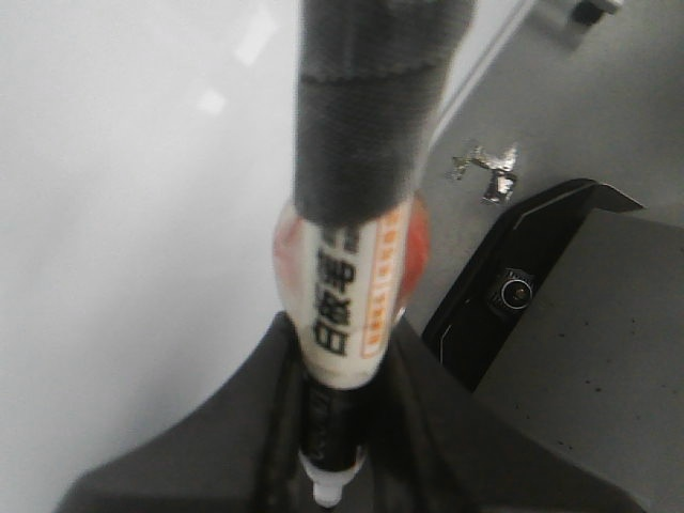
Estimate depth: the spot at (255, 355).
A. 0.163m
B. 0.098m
B. 0.098m
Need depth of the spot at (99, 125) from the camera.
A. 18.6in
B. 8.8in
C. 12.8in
B. 8.8in
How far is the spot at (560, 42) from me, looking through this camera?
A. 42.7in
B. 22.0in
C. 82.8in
A. 42.7in
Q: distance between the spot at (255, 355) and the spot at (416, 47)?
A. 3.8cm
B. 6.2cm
B. 6.2cm
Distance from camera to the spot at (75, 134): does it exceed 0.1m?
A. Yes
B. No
A. Yes
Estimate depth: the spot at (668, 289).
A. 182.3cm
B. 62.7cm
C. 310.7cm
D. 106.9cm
B. 62.7cm
